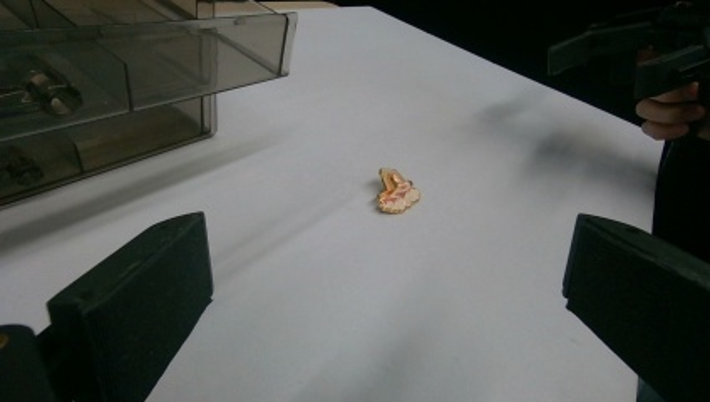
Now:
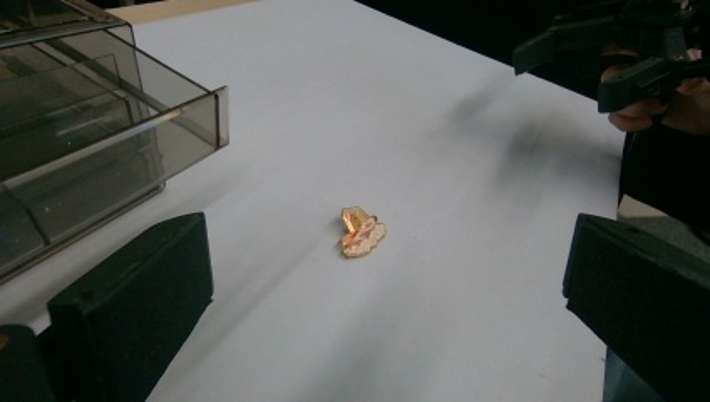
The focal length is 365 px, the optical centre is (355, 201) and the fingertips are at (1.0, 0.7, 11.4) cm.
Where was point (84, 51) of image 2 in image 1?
out of view
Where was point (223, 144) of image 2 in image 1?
[283, 74]
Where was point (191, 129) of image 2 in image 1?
[251, 56]
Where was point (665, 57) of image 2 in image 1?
[705, 46]
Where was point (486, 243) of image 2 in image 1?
[513, 223]
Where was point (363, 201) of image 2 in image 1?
[398, 168]
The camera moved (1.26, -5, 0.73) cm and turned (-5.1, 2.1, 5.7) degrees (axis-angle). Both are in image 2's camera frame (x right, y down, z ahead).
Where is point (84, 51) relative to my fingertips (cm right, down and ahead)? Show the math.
In image 1: out of view, so can't triangulate
Depth ≈ 15.6 cm
Right of the camera = (x − centre x) × depth ÷ focal length = (84 − 355) × 15.6 ÷ 365 = -11.6 cm
Down from the camera = (y − centre y) × depth ÷ focal length = (51 − 201) × 15.6 ÷ 365 = -6.4 cm
Offset = (right, down, depth) − fingertips = (-11.6, -6.4, 15.6) − (1.0, 0.7, 11.4) = (-12.6, -7.1, 4.2) cm
Between the fingers? no
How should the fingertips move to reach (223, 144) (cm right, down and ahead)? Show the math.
In image 1: (283, 74)
Lens distortion: small
With the camera's turn undone = (283, 74) rotated by (5.1, -2.1, -5.7) degrees = (252, 44)
Disparity in y = 44 − 144 = -100 px
Pixels from centre = 44 − 201 = -157 px
Depth = (focal length × move down − pixels from centre × move ahead) ÷ disparity = (365 × (-5) − (-157) × 0.73) ÷ (-100) = (-1825 − (-114.61)) ÷ (-100) = -1710.39 ÷ (-100) = 17.1 cm
Right of the camera = (x − centre x) × depth ÷ focal length = (223 − 355) × 17.1 ÷ 365 = -6.2 cm
Down from the camera = (y − centre y) × depth ÷ focal length = (144 − 201) × 17.1 ÷ 365 = -2.7 cm
Offset = (right, down, depth) − fingertips = (-6.2, -2.7, 17.1) − (1.0, 0.7, 11.4) = (-7.2, -3.4, 5.7) cm
Between the fingers? no
